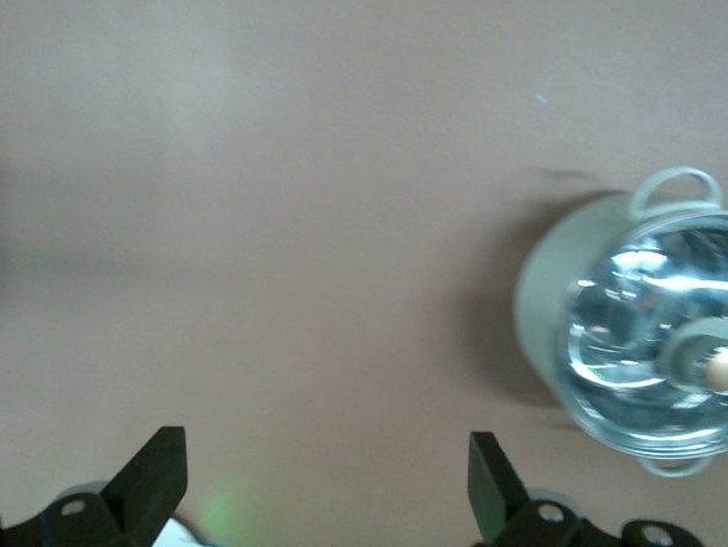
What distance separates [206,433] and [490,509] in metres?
0.580

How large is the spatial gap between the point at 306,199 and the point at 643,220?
33.4 cm

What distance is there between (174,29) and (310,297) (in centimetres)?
32.6

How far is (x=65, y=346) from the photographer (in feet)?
1.990

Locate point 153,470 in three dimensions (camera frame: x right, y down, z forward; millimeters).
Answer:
(-55, 52, 125)

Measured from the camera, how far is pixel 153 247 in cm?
56.6

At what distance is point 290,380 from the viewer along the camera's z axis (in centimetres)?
60.5

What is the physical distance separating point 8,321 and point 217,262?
11.47 inches

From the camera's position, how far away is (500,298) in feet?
1.858

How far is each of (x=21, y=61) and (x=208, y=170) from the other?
0.758 ft

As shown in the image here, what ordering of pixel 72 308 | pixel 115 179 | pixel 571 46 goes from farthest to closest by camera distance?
pixel 72 308 > pixel 115 179 > pixel 571 46

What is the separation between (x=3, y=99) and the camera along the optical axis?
1.733 ft

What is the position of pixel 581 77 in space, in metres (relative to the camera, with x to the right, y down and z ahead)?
(0.226, -0.204, 0.500)

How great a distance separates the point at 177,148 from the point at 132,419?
36.2cm

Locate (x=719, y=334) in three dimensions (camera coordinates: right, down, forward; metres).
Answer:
(0.288, 0.049, 0.389)

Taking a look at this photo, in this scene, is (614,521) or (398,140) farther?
(614,521)

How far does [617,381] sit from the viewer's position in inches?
18.95

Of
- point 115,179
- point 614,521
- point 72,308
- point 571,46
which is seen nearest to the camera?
point 571,46

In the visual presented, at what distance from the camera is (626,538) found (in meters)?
0.098

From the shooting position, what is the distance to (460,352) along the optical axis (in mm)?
586

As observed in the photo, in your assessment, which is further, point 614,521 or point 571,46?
point 614,521

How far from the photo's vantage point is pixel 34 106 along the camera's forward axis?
0.529 meters

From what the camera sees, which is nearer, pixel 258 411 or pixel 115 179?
pixel 115 179
